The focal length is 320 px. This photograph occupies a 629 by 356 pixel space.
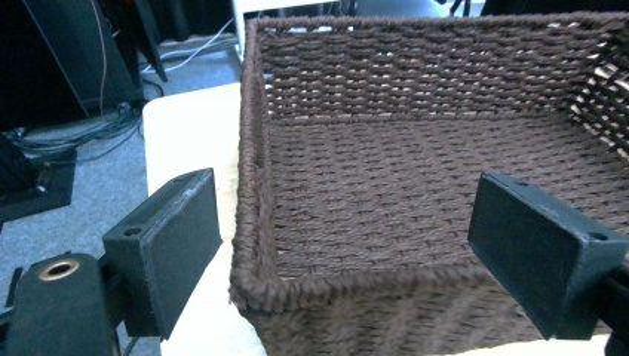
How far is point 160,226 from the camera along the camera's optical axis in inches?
2.71

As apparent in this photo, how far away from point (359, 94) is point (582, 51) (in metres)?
0.249

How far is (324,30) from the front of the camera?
0.294 meters

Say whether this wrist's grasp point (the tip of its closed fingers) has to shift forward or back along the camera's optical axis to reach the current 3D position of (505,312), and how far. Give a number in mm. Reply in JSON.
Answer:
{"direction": "forward", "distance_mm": 44}

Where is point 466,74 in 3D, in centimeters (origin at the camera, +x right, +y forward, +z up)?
(16.2, 33.6, 10.8)

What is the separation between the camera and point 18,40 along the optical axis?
42.35 inches

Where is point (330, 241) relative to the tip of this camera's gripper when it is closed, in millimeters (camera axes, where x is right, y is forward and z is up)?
(3, 140, -43)

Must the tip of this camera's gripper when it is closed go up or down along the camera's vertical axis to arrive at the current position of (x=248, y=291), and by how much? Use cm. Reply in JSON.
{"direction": "down", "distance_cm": 3.4}

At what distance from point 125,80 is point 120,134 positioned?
223mm

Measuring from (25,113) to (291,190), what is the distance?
1.462m

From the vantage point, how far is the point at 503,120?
36.7 centimetres

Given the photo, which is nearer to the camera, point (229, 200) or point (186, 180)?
point (186, 180)

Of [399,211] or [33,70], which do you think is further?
[33,70]

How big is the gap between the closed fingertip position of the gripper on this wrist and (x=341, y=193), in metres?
0.175

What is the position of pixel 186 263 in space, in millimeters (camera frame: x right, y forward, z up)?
(-31, 79, -21)

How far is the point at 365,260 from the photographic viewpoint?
241 millimetres

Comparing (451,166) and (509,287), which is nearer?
(509,287)

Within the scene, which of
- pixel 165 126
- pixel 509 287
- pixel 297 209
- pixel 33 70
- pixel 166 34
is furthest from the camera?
pixel 166 34

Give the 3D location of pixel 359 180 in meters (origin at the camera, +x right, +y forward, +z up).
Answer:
(0.044, 0.299, -0.003)

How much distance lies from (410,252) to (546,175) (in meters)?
0.172

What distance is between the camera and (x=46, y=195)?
1090 mm

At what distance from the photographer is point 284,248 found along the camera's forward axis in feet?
0.806

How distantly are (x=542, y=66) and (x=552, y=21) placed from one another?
0.153 ft

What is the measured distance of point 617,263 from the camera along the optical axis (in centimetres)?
6.3

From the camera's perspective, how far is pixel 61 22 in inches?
43.86

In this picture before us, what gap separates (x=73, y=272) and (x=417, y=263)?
22.3cm

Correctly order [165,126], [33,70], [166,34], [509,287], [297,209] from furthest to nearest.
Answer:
[166,34] → [33,70] → [165,126] → [297,209] → [509,287]
